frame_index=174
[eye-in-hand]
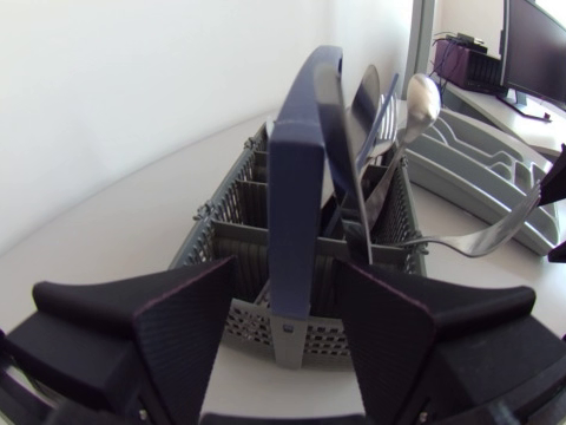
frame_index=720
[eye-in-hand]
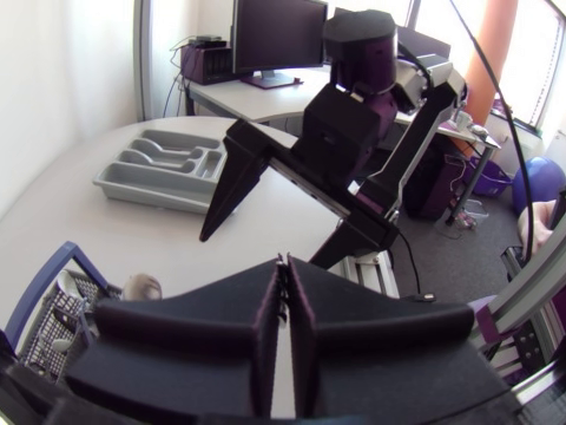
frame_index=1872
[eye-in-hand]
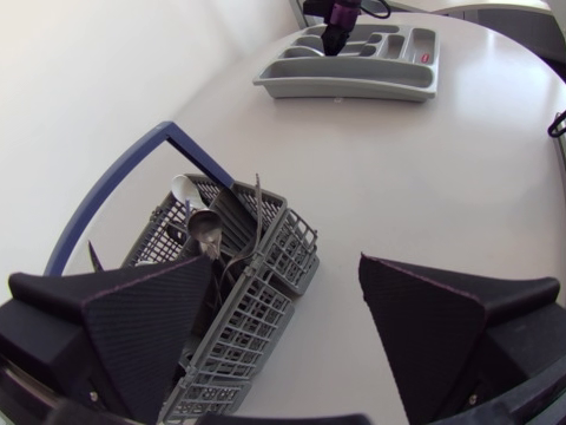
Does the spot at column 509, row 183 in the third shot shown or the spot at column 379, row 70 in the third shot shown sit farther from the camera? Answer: The spot at column 379, row 70 in the third shot shown.
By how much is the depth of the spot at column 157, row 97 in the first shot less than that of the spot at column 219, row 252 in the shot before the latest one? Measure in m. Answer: 0.084m.
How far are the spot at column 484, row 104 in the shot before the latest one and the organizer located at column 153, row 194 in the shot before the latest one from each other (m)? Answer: 2.399m.
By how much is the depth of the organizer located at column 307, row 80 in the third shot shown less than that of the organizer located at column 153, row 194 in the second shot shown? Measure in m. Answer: 0.087m.
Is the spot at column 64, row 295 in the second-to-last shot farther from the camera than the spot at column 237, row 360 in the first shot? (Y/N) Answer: Y.
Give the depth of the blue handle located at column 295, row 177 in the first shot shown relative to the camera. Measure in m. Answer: 0.079m.
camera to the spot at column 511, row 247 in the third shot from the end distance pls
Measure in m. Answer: 0.284m.
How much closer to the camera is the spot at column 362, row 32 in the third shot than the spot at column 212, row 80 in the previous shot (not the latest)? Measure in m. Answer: 0.732m.
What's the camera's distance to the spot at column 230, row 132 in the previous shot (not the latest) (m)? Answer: 0.209m.
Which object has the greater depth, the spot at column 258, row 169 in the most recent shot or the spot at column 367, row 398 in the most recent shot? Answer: The spot at column 258, row 169 in the most recent shot.
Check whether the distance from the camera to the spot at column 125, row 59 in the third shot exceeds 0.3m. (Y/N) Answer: Y.
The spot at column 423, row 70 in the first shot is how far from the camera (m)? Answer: 0.650m.
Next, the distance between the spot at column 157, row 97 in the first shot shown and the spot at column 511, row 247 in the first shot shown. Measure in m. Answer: 0.636m.
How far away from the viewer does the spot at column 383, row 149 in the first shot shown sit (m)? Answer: 0.225m.
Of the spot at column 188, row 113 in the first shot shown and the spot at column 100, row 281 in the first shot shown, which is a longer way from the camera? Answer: The spot at column 188, row 113 in the first shot shown.
